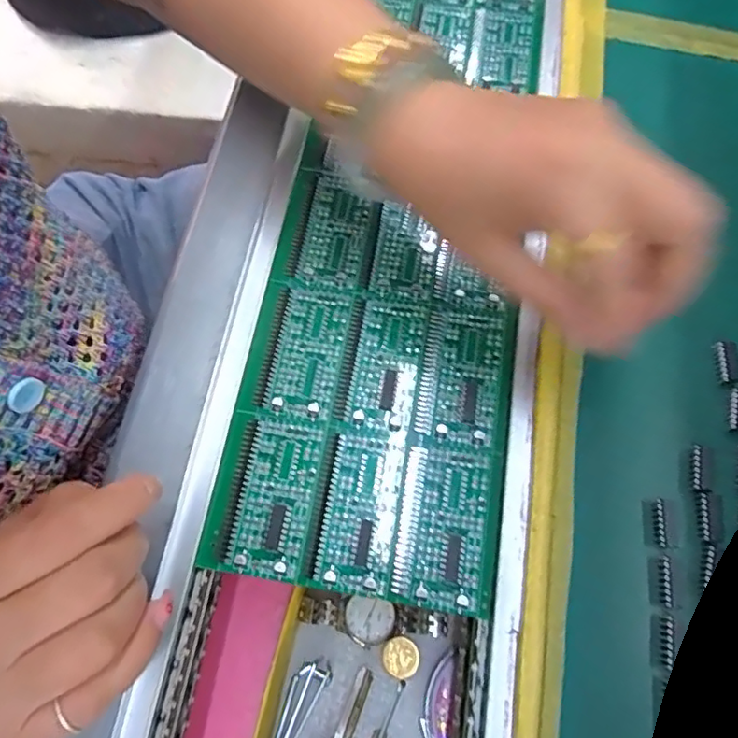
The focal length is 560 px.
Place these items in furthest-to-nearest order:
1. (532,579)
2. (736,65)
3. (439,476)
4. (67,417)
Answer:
(736,65) > (67,417) > (439,476) > (532,579)

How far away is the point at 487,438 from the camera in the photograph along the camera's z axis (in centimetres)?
25.5

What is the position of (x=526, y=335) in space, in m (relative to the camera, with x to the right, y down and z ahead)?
(0.075, -0.016, 0.265)

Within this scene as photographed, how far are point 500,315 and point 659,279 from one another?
92mm

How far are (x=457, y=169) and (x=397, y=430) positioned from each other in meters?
0.12

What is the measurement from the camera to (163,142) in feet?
2.09

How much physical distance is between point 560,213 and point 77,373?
243 millimetres

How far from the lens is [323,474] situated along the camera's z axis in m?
0.25

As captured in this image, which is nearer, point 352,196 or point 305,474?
point 305,474

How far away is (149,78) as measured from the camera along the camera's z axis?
0.61 m

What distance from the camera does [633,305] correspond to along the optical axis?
19.7 centimetres

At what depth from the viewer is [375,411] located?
0.853 ft

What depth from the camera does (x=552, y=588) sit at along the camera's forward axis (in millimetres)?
220

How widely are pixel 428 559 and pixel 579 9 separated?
32.4cm

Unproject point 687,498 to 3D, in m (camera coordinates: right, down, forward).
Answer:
(0.133, 0.054, 0.233)

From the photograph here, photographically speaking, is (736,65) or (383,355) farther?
(736,65)

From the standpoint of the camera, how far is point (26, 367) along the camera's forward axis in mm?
253

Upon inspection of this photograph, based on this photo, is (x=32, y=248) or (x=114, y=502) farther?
(x=32, y=248)

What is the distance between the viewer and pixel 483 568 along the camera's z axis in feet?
0.78

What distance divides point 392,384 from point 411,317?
37 millimetres

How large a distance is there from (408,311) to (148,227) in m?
0.29

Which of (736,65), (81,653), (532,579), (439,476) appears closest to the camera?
(81,653)

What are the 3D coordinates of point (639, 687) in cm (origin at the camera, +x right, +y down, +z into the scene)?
(10.5, 12.3, 21.6)
